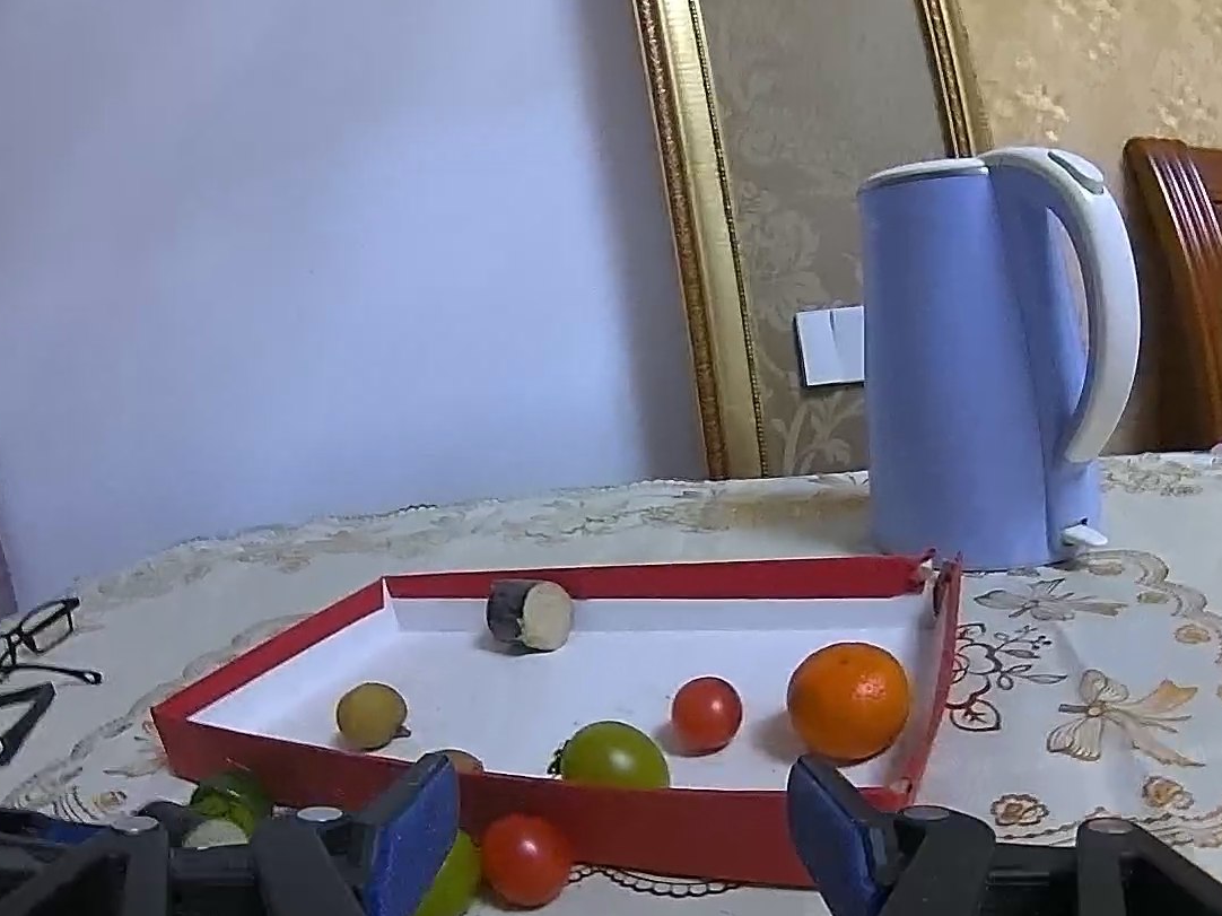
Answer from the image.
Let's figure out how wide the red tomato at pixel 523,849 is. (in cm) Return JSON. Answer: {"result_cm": 2.6}
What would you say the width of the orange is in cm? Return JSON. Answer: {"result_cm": 4.2}
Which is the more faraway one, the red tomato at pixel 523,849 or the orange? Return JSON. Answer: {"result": "orange"}
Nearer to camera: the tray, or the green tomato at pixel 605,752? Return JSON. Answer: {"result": "green tomato"}
